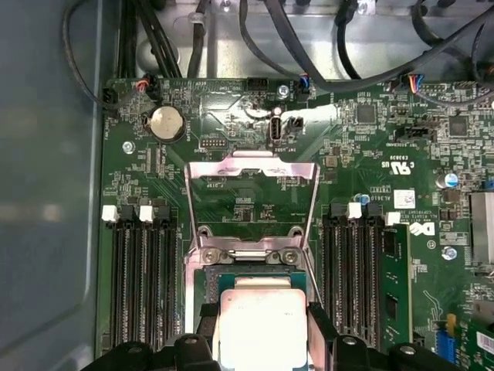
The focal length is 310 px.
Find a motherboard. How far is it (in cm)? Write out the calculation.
Location: (369, 179)
Endpoints: (102, 212), (487, 229)
Size in the image = sqrt((487 - 102)**2 + (229 - 212)**2) = 385 px
Physical size ~ 21.8 cm
Depth = focal length * physical size / size in the image = 310 * 21.8 / 385 = 17.6 cm
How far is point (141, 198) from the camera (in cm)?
18.4
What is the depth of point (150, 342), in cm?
17.6
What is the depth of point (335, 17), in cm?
20.6
